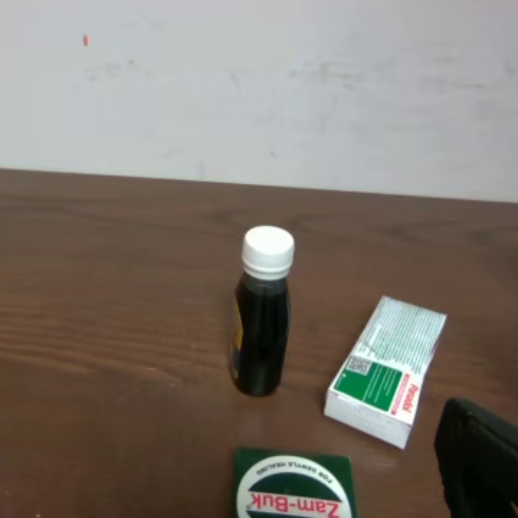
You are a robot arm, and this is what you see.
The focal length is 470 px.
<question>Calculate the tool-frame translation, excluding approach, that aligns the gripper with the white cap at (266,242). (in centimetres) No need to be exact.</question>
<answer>The sideways and vertical offset from the gripper's axis to the white cap at (266,242) is 4 centimetres to the right and 4 centimetres down.</answer>
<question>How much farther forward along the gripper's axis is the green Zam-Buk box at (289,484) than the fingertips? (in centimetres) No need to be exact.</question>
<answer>Looks like 9 centimetres.</answer>
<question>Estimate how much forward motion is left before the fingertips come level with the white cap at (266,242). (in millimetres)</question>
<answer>Looks like 173 millimetres.</answer>
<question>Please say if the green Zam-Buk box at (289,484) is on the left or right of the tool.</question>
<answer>Should be right.</answer>
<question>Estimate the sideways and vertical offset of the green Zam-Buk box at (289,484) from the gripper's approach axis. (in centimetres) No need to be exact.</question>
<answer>Go 4 centimetres to the right and 13 centimetres down.</answer>
